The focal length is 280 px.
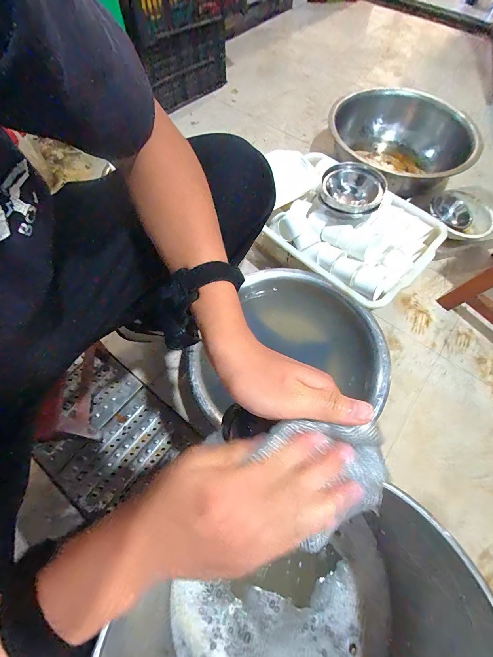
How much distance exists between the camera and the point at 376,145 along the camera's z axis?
1.266 metres

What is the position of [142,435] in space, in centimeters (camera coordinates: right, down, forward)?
(-26.9, 27.5, 74.6)

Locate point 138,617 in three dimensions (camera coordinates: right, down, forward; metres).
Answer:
(-0.185, 0.496, 0.503)

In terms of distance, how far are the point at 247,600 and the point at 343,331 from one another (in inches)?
22.95

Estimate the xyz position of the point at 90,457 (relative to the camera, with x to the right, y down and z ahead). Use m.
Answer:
(-0.386, 0.319, 0.718)

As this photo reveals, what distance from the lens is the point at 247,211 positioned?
1.387 feet

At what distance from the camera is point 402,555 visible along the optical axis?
50.8 cm

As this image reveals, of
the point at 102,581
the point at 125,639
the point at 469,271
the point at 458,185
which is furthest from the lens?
the point at 458,185

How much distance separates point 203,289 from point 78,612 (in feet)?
0.781

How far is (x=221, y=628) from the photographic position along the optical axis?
496 millimetres

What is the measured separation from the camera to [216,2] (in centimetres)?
122.0

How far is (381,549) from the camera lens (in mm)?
525

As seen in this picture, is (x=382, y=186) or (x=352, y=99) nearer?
(x=382, y=186)

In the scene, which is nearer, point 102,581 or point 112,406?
point 102,581

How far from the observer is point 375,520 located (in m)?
0.543

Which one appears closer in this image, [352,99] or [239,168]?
[239,168]

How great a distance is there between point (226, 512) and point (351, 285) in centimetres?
64.6

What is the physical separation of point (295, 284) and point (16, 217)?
635 mm

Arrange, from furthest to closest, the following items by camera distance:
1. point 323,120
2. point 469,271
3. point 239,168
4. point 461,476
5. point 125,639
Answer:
point 323,120 > point 469,271 > point 461,476 > point 125,639 > point 239,168

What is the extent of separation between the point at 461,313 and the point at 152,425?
3.227ft

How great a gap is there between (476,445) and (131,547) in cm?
87.9

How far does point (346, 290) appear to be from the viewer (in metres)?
0.725

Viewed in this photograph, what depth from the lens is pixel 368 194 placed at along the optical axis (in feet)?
2.554
